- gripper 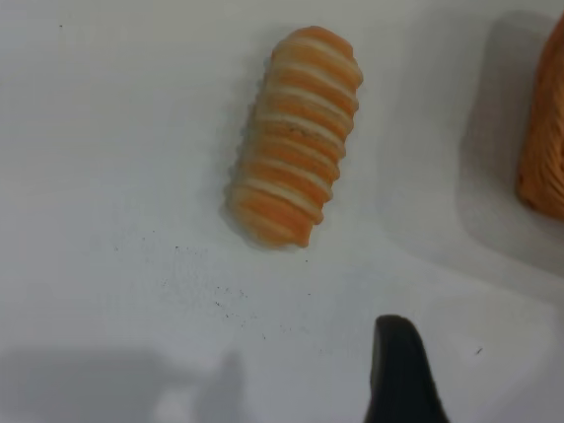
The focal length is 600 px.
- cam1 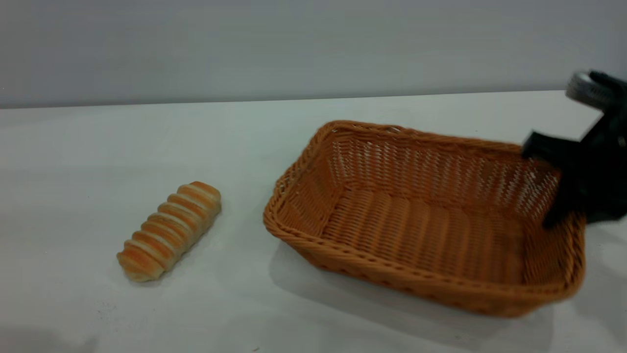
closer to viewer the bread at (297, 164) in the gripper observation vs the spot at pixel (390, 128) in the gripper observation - The bread at (297, 164) in the gripper observation
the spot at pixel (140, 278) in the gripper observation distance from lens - 13 in
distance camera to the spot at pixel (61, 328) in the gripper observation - 12 in
